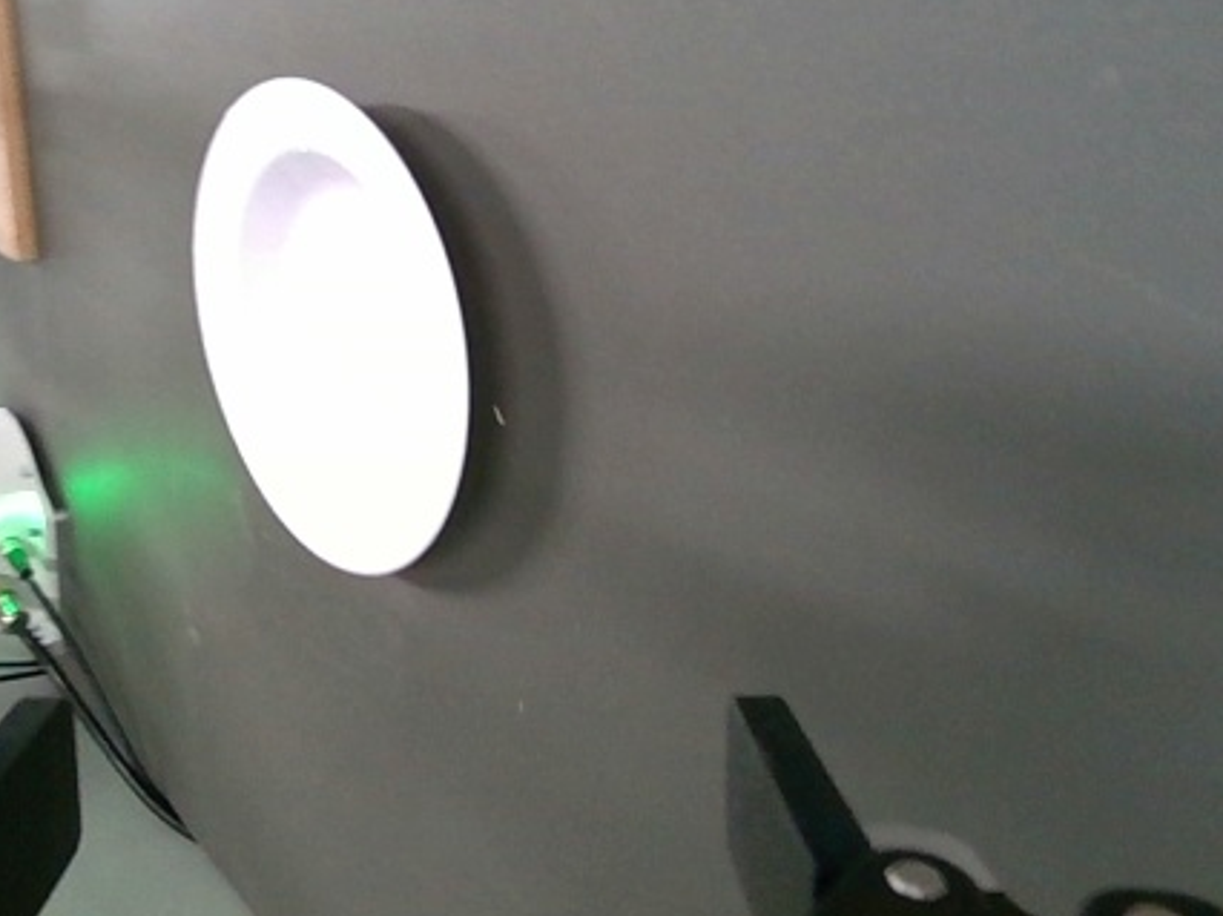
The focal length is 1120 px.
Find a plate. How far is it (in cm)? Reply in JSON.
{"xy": [337, 320], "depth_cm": 51.4}
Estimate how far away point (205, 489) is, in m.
0.699
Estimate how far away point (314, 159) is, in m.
0.483
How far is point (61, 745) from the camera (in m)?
0.147
